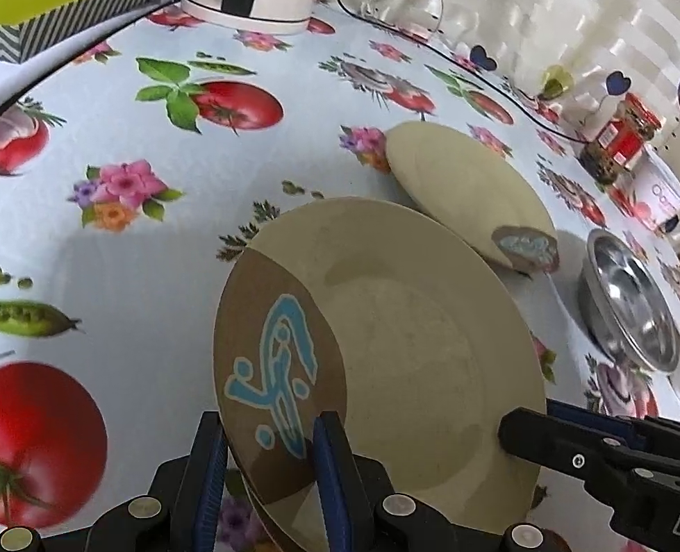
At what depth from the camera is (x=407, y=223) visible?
182 millimetres

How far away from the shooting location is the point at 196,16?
364 mm

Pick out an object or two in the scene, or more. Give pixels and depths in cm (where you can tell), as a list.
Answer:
- beige plate [406,349]: 16.2 cm
- round table [130,268]: 17.7 cm
- steel bowl [630,310]: 31.9 cm
- jar [622,137]

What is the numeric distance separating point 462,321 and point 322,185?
0.125 m

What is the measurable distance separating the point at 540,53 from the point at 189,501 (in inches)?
27.35

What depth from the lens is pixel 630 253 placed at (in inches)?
12.44

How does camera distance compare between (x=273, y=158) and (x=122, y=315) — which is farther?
(x=273, y=158)

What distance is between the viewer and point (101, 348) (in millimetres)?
151

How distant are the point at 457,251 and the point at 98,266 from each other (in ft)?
0.531

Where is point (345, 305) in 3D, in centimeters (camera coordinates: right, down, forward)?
(0.2, 1.1, 15.8)

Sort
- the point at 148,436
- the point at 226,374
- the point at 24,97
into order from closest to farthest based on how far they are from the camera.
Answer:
the point at 226,374 < the point at 148,436 < the point at 24,97

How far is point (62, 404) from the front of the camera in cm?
13.2

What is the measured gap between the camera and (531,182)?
39.0cm

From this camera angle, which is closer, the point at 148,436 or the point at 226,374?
the point at 226,374

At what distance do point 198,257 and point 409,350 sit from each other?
106mm

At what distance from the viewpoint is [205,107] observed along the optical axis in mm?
268

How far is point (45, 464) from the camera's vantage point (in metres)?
0.116

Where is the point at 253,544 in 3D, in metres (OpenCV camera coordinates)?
(-0.028, 0.097, 0.131)
